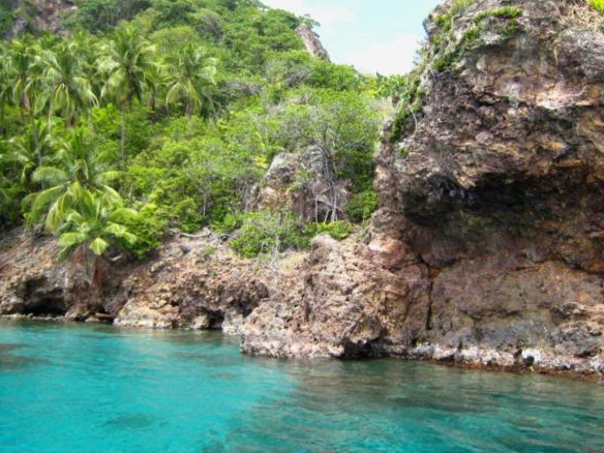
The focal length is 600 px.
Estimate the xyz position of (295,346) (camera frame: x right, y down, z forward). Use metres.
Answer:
(-0.19, 3.49, 17.39)

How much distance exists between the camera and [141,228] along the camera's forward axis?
101 feet

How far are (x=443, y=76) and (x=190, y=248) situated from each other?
17.7m

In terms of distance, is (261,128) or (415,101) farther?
(261,128)

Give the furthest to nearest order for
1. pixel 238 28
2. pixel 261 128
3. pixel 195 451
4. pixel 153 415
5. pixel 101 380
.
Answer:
pixel 238 28
pixel 261 128
pixel 101 380
pixel 153 415
pixel 195 451

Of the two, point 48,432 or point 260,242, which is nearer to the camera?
point 48,432

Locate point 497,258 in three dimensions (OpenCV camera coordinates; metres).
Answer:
(5.87, 0.94, 17.66)

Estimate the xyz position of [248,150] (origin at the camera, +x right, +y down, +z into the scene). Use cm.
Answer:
(-287, -412, 3242)

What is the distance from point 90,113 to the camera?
4315 cm

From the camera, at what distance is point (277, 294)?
781 inches

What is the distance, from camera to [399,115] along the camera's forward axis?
59.9 feet

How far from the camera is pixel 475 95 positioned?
1547 cm

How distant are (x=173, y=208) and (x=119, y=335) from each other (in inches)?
400

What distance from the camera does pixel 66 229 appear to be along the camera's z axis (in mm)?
32019

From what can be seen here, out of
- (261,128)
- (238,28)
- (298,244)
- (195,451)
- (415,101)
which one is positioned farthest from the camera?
(238,28)

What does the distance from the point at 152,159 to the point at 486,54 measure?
2741 cm

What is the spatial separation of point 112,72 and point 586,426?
129 ft

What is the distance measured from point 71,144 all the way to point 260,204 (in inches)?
516

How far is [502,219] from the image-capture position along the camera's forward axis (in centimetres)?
1702

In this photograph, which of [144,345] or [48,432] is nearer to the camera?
[48,432]

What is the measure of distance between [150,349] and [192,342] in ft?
7.26

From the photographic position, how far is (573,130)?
14537 millimetres

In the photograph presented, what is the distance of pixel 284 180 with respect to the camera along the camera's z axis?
2913 centimetres
